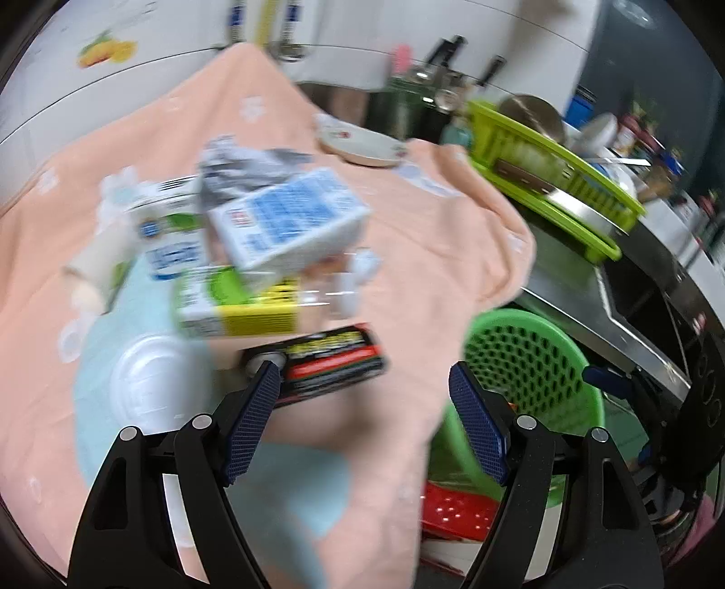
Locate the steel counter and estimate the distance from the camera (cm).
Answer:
(571, 299), 35.9 cm

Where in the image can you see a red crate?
(458, 512)

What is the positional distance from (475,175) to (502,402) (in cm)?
46.7

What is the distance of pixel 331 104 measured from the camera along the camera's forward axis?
1.929ft

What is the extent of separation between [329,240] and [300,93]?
0.418 metres

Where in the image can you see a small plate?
[363,145]

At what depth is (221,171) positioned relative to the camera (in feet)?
0.608

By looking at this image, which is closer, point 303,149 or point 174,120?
point 174,120

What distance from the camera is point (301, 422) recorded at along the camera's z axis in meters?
0.189

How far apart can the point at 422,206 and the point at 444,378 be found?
0.277 meters

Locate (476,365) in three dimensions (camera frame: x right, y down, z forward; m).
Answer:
(0.183, 0.121, 0.425)

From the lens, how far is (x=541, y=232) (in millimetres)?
479

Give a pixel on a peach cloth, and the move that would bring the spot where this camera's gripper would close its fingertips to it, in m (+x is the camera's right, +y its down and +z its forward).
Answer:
[417, 236], offset (0.068, -0.107, 0.219)

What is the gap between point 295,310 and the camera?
0.676 ft

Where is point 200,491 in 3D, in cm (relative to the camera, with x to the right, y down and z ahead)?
(-3.9, 4.7, 4.5)

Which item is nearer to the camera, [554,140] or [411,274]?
[411,274]

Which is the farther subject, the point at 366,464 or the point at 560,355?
the point at 560,355

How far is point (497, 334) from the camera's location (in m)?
0.370

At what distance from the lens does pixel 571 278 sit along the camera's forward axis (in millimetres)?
397

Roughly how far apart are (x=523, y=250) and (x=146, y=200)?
0.488m

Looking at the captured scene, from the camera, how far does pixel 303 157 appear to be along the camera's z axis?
0.192 metres

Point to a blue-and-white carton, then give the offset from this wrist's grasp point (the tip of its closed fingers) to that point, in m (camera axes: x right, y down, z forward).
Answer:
[290,222], offset (-0.053, -0.085, 0.062)

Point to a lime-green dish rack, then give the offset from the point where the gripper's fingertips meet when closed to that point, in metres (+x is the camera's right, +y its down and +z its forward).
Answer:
(593,180), offset (0.419, -0.241, 0.222)
